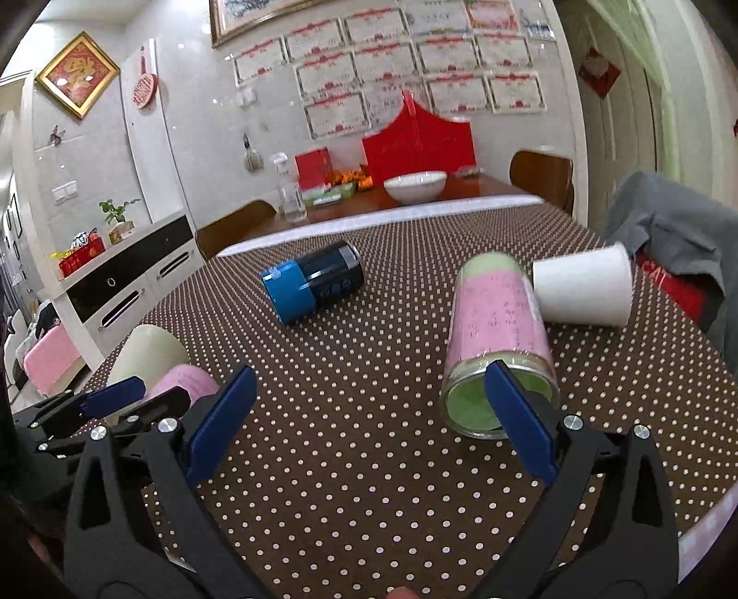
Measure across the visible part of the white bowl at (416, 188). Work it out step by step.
Physical size ≈ 15.0 cm
Edges: (387, 192), (445, 183)
Size in pixels = √((445 - 387)² + (192 - 183)²) = 59 px
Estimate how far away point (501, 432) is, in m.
0.15
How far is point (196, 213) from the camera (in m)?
1.39
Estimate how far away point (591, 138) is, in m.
1.49
